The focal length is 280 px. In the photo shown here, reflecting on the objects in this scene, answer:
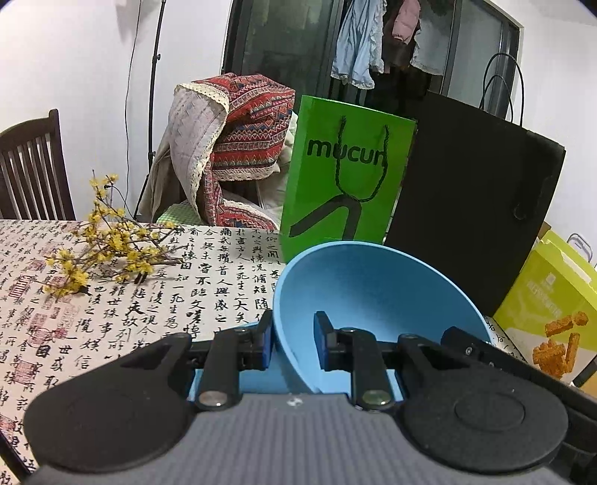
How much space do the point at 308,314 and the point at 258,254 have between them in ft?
1.019

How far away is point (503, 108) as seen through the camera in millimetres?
1788

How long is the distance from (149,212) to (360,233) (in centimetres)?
103.6

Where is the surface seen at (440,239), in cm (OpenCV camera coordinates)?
(24.8, -1.6, 43.5)

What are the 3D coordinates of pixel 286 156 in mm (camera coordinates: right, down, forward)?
(-35, -342, 998)

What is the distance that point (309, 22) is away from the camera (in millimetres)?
1422

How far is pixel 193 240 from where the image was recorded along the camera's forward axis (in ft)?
1.654

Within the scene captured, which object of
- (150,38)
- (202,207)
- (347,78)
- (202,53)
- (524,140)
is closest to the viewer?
(524,140)

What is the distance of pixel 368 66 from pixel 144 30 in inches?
72.80

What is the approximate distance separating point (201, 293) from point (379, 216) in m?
0.315

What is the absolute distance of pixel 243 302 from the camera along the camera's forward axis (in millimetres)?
391

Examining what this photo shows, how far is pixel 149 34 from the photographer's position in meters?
1.063

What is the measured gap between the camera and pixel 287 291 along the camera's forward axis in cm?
17.0

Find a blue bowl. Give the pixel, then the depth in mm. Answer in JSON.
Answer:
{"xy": [373, 298], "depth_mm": 223}

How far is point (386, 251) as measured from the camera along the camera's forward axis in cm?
21.4

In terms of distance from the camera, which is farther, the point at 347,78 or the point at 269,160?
the point at 347,78

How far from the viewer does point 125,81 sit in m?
1.257

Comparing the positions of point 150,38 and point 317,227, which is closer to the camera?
point 317,227
